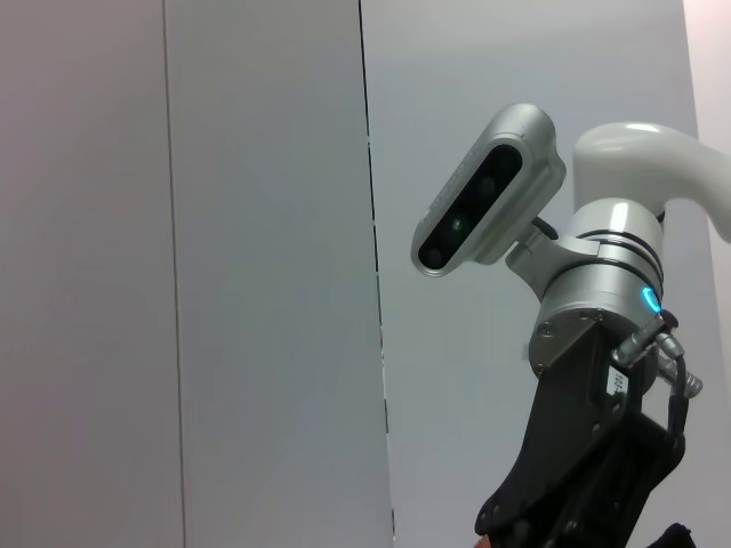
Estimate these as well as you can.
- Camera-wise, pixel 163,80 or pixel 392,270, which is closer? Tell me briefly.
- Checking pixel 163,80 against pixel 392,270, the one with less depth is pixel 163,80.
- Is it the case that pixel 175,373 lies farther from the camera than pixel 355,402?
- No
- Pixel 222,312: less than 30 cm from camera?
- No
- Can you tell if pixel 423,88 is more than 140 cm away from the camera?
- No
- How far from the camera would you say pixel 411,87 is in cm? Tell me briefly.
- Measured from the camera, pixel 411,87 is 91.4 cm away.
